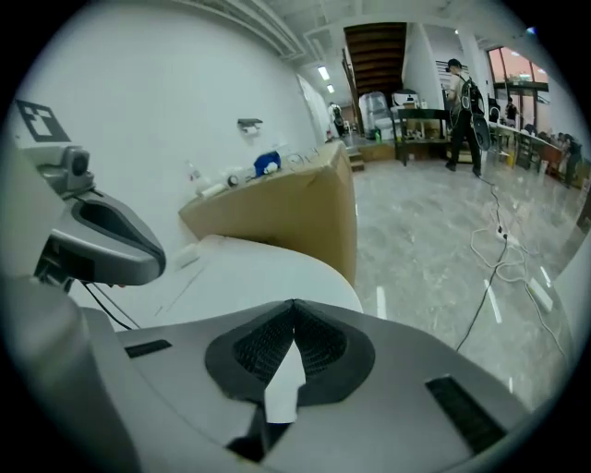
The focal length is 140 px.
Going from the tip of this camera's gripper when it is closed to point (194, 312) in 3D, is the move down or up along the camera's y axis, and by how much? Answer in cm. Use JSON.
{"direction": "down", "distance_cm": 15.5}

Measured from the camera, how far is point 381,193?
133.9 centimetres

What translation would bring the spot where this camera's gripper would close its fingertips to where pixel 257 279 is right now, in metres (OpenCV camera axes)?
(-0.086, 0.060, 0.222)

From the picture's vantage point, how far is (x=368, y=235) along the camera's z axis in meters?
0.960

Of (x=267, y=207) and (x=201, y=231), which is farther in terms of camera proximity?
(x=201, y=231)

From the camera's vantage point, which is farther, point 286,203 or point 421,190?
point 421,190

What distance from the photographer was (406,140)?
5.338 ft

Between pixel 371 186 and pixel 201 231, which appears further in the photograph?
pixel 371 186

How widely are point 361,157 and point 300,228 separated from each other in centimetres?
258.7

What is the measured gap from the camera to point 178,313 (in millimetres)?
295

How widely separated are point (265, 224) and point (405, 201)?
1.349 m

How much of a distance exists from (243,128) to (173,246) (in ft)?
3.611

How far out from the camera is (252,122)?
3.477 feet

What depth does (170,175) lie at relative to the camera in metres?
0.585

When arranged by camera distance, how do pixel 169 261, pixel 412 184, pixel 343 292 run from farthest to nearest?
pixel 412 184
pixel 169 261
pixel 343 292

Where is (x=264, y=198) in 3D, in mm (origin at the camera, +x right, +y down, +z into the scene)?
(-84, -99, 378)

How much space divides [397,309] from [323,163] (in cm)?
70.8

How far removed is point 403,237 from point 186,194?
1.411 m

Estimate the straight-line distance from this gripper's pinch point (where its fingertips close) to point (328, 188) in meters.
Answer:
0.268

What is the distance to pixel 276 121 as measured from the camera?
1556mm

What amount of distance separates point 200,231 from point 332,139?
17.678 ft

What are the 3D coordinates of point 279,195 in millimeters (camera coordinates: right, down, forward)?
(-40, -100, 356)

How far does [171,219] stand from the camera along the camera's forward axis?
0.605 m

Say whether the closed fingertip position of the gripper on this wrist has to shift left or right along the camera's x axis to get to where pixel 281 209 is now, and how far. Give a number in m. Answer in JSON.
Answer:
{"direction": "left", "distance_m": 0.031}

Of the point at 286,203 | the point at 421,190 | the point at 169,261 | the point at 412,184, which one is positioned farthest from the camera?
the point at 412,184

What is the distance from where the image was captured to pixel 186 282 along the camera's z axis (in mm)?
388

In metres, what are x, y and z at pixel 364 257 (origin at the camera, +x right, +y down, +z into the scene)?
(0.444, 0.151, 0.830)
